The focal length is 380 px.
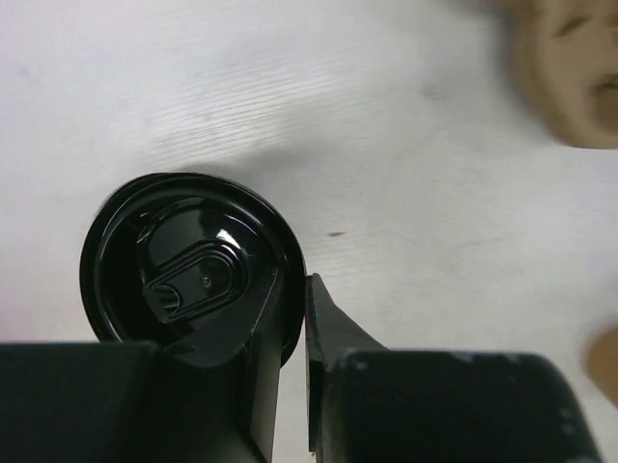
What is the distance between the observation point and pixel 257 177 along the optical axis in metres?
0.29

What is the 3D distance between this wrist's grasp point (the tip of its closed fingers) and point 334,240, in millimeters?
161

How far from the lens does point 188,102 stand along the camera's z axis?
27.6cm

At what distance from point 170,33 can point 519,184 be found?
0.929ft

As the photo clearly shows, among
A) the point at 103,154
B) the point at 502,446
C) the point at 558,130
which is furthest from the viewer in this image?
the point at 103,154

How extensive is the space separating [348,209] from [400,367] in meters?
0.27

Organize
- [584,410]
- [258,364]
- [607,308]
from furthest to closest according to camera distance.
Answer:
[584,410], [607,308], [258,364]

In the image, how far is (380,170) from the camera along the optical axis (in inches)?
11.47

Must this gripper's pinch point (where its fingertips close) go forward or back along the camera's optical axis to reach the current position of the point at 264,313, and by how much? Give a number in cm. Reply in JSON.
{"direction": "back", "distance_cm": 5.2}

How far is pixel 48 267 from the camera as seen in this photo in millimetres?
311

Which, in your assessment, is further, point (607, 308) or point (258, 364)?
point (607, 308)

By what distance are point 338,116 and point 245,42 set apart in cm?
8.3

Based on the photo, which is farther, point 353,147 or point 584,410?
point 584,410

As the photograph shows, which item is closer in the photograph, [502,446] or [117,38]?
[502,446]

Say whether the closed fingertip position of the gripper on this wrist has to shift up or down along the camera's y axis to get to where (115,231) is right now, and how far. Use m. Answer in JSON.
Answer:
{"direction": "up", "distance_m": 0.019}

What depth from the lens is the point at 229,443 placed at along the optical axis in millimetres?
62

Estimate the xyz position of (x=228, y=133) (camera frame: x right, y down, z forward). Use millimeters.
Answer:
(-59, -76, 283)

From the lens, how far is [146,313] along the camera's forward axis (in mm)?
156

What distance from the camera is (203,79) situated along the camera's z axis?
0.27m

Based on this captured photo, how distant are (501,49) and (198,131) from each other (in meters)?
0.23

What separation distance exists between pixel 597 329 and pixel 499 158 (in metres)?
0.18

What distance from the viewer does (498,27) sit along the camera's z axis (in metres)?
0.26

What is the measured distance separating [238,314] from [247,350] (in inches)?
0.94

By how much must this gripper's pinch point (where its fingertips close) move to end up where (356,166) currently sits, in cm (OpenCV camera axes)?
(4.3, -7.0, 14.1)

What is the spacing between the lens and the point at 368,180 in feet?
0.96

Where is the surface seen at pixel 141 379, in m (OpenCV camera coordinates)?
(-0.014, 0.012, 0.032)

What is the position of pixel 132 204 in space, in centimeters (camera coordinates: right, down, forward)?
(-6.5, -1.2, 14.1)
